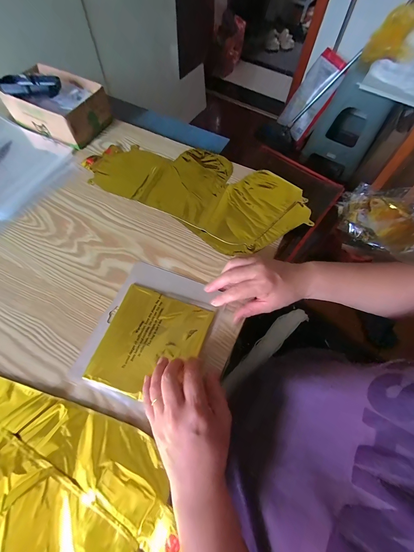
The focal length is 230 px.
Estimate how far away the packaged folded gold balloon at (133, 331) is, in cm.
33.6
